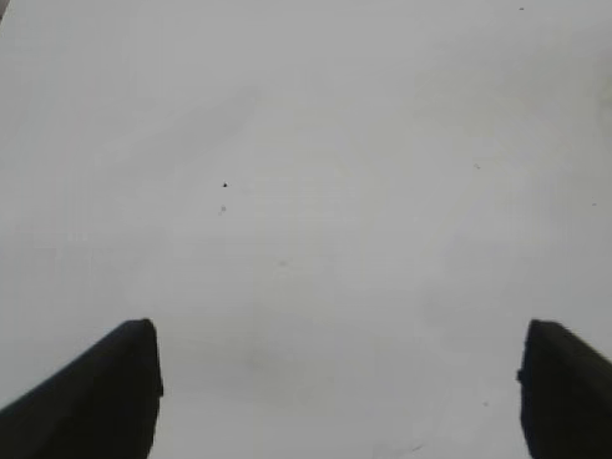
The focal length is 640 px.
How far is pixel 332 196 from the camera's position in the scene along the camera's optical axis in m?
0.43

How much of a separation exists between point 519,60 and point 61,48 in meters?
0.36

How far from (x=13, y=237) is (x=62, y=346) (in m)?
0.09

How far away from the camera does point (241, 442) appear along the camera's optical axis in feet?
1.12

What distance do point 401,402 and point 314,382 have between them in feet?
0.16

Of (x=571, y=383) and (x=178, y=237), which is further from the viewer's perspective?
(x=178, y=237)

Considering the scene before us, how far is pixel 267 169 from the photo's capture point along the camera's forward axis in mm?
444

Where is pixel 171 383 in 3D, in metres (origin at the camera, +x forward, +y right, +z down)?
(0.362, -0.074, 0.085)

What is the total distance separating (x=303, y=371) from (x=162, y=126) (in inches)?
8.45

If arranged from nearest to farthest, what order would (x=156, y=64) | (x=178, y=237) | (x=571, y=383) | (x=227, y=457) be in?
(x=571, y=383), (x=227, y=457), (x=178, y=237), (x=156, y=64)

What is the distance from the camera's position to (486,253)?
15.58 inches

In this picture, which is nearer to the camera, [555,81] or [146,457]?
[146,457]

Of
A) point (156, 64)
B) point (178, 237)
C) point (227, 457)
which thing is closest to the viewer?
point (227, 457)

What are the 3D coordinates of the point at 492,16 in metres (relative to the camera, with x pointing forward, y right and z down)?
(0.521, 0.154, -0.175)

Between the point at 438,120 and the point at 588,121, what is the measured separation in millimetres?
107

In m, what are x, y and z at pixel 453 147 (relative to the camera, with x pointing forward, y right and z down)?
(0.446, 0.103, -0.057)

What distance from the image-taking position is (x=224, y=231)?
41.7 cm

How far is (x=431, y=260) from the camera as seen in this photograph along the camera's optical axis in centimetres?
39.6

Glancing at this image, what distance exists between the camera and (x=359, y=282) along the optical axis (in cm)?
39.0

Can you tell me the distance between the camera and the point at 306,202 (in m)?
0.43

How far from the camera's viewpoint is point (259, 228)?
0.42 meters

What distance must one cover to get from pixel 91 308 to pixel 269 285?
10.6 centimetres

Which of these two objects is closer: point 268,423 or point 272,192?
point 268,423
